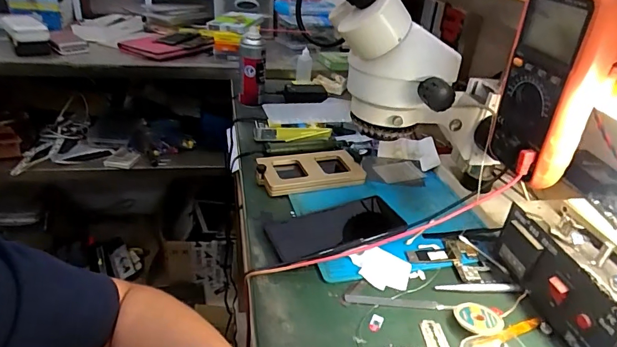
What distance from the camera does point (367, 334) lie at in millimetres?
401

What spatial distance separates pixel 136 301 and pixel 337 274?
0.210m

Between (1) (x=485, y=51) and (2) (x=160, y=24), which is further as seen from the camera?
(2) (x=160, y=24)

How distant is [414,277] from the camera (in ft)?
1.552

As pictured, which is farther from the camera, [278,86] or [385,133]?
[278,86]

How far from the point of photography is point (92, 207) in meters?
1.637

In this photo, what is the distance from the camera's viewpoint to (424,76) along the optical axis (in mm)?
468

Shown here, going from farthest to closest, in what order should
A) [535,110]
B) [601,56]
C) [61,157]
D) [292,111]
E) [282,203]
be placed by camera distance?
[61,157]
[292,111]
[282,203]
[535,110]
[601,56]

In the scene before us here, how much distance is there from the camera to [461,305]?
0.434m

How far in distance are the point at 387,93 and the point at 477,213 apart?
0.237 meters

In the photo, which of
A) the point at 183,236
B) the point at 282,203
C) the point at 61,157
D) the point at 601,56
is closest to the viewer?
the point at 601,56

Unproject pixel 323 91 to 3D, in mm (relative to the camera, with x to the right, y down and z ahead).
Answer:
(33, -184, 923)

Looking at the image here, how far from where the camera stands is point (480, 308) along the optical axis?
1.400 feet

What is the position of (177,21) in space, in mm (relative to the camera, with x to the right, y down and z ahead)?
(-376, -434, 1183)

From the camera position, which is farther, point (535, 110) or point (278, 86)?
point (278, 86)

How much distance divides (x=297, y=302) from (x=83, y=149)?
90.8 centimetres

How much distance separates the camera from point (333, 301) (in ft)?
1.423

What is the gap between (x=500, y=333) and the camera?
0.401m

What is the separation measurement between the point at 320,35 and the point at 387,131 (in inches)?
28.54

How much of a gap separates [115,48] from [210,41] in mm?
234

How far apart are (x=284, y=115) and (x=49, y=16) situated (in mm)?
787

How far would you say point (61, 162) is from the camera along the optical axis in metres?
1.034

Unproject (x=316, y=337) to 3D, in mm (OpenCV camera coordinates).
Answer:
(8, 155, 390)
